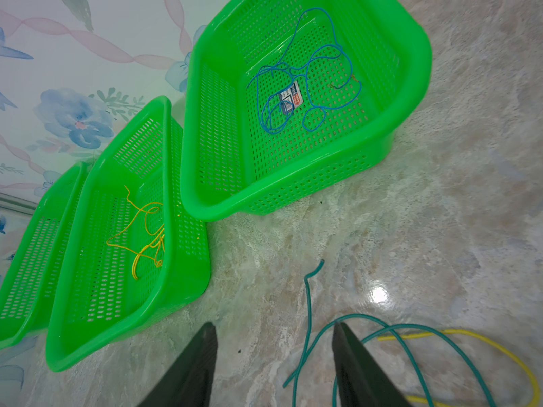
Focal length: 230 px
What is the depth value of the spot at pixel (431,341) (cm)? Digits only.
18.0
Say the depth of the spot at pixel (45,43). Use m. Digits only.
0.410
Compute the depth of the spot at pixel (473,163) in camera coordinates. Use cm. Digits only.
20.7
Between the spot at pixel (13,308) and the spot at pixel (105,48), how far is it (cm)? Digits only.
55.5
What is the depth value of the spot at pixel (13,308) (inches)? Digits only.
20.3
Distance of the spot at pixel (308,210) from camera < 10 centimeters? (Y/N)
N
